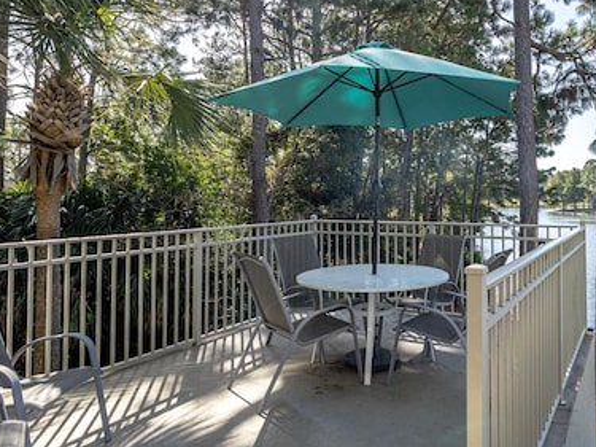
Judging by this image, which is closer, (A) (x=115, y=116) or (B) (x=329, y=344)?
(B) (x=329, y=344)

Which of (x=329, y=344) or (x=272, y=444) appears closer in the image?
(x=272, y=444)

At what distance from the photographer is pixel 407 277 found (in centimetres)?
373

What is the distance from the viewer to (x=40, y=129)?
17.2 feet

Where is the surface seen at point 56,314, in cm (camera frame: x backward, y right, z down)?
(-540, -231, 90)

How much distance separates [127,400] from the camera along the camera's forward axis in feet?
11.4

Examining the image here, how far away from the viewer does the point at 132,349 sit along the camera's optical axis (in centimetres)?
727

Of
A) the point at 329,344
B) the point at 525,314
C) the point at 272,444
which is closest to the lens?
the point at 525,314

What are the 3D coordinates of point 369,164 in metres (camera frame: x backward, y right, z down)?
(-13.01, 1.87, -1.49)

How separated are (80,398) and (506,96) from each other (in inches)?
149

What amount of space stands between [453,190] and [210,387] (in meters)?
15.0

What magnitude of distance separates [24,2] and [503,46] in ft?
37.1

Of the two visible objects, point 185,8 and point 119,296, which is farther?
point 185,8

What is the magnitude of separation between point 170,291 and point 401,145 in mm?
9128

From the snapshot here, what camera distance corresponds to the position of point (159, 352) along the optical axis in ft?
14.6

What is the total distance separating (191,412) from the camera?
3.21 m

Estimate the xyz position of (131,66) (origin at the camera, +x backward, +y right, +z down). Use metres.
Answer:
(-5.99, -1.74, -1.68)

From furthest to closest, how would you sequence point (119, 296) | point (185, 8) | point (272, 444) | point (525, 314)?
point (185, 8)
point (119, 296)
point (272, 444)
point (525, 314)

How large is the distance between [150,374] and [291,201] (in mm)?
8695

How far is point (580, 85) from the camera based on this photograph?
1041 cm

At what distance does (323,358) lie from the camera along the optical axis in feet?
13.4

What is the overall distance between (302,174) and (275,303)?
9068mm

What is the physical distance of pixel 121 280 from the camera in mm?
6563
